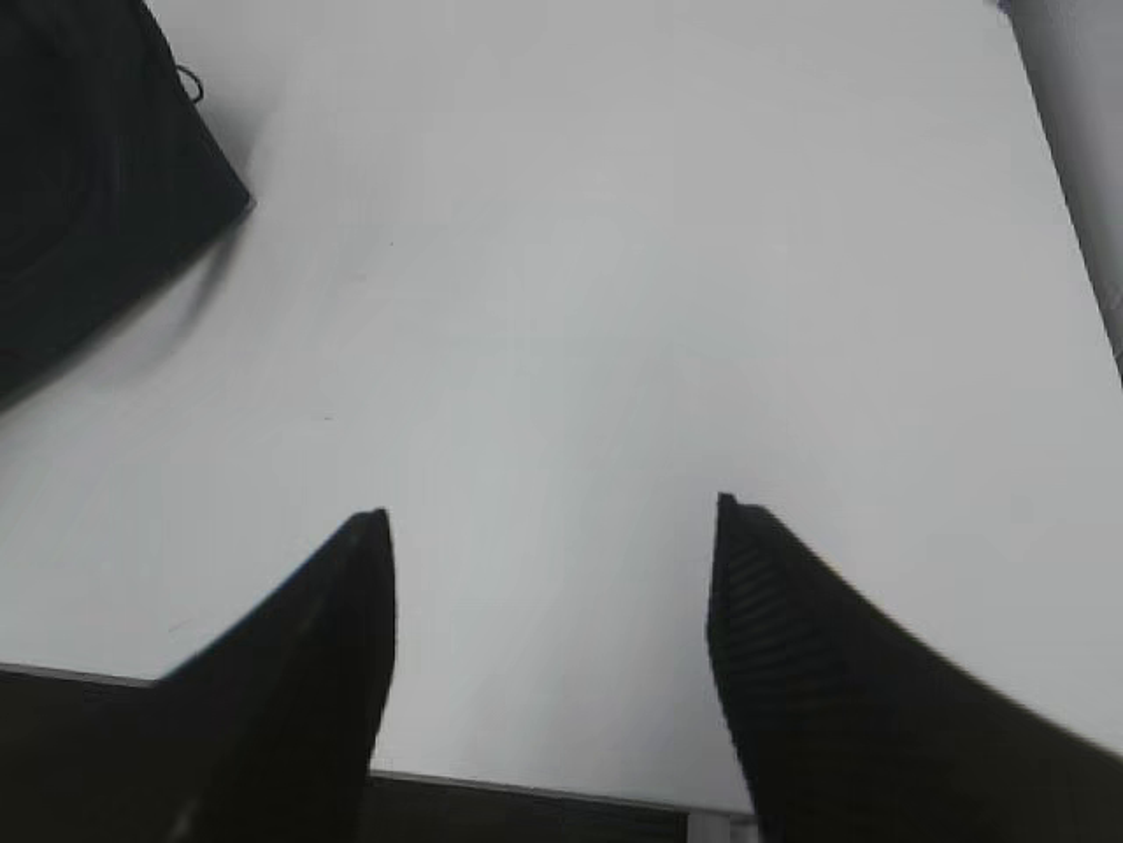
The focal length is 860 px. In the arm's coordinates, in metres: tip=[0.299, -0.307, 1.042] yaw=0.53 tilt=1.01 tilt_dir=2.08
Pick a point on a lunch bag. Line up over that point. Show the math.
Lunch bag: at (88, 165)
Spot straight below the gripper: (526, 824)
Gap right in the picture ≈ -0.208 m
Gap up in the picture ≈ 0.272 m
Picture right, in the arm's axes = (cos(yaw), sin(yaw)) = (cos(0.53), sin(0.53)) = (0.863, 0.506)
Picture up, in the arm's axes = (-sin(yaw), cos(yaw)) = (-0.506, 0.863)
Move = gap right × picture right + gap up × picture up = -0.208 × (0.863, 0.506) + 0.272 × (-0.506, 0.863) = (-0.317, 0.129) m
Target = tip + move = (0.299, -0.307) + (-0.317, 0.129) = (-0.018, -0.178) m
Distance to move = √((-0.317)² + 0.129²) = 0.342 m
Lined up before moving (within 0.02 m)? 0.342 ≥ 0.02, so no
